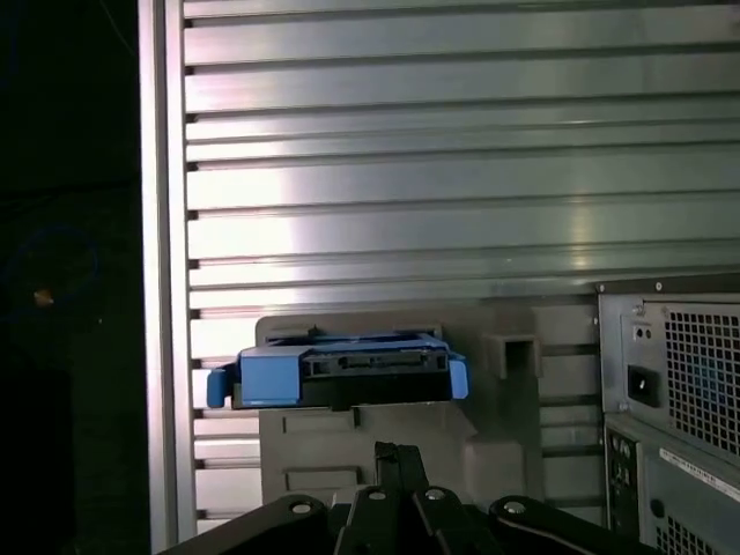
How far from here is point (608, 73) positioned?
365 mm

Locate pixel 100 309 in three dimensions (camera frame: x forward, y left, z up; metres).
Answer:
(1.163, 0.693, -0.067)

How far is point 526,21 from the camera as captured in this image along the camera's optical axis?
1.202 feet

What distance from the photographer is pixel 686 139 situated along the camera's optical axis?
0.364 metres

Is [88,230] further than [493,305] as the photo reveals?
Yes

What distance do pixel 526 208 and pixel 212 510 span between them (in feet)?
1.135

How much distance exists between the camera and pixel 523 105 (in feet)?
1.199

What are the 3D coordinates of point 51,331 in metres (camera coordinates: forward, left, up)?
(1.163, 0.820, -0.124)

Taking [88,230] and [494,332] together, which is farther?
[88,230]

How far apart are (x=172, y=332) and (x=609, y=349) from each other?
0.343 meters

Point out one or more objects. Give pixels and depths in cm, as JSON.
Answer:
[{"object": "disk", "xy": [341, 370], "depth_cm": 20.7}]

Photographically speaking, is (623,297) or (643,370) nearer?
(643,370)

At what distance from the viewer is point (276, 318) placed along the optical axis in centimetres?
35.7

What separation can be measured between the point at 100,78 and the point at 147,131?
1.053 metres

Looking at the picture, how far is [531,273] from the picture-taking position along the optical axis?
0.362 m

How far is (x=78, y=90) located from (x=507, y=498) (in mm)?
1447

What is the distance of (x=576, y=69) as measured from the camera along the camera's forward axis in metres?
0.366

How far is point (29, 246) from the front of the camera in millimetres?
1172
